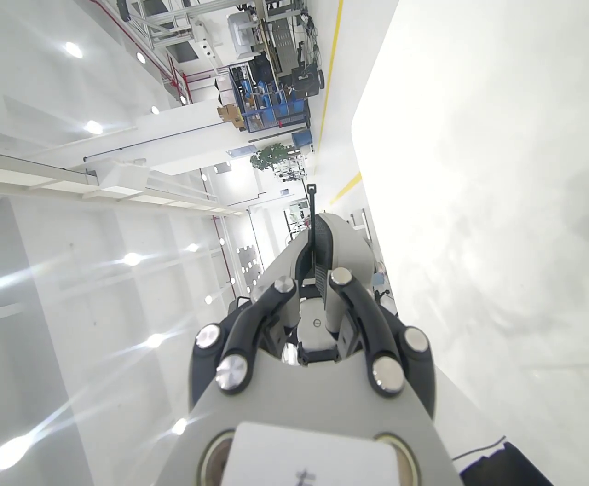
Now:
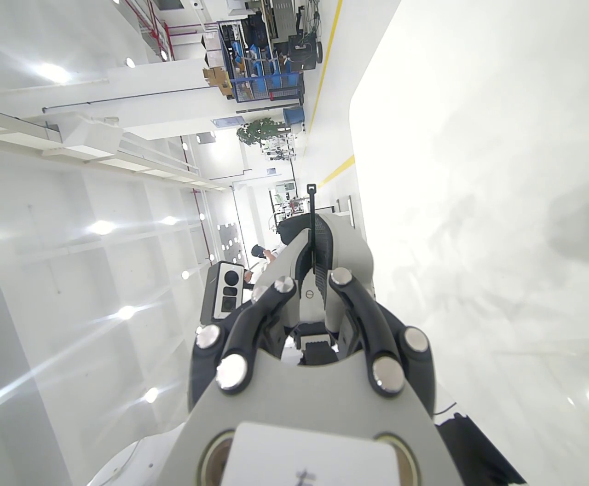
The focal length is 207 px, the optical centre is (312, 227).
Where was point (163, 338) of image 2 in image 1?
hidden
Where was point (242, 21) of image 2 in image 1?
[249, 62]
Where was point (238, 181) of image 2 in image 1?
[254, 204]
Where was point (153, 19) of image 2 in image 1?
[173, 70]
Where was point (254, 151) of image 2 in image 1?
[267, 175]
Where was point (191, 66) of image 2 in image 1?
[207, 107]
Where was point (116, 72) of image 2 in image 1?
[143, 119]
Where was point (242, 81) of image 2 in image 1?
[252, 113]
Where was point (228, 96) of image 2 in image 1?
[240, 129]
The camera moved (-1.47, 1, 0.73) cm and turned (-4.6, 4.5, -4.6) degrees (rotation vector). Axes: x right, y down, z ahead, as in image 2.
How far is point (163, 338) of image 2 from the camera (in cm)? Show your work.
Same point in image 1: hidden, so can't triangulate
Estimated depth: about 457.4 cm
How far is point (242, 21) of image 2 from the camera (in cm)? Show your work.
Same point in image 1: (249, 62)
Lens distortion: small
With the camera's turn undone = (249, 62) rotated by (4.6, -4.5, 4.6) degrees = (241, 22)
Parallax in x = 241 - 242 = -1 px, too small to triangulate
Estimated depth: about 333.1 cm
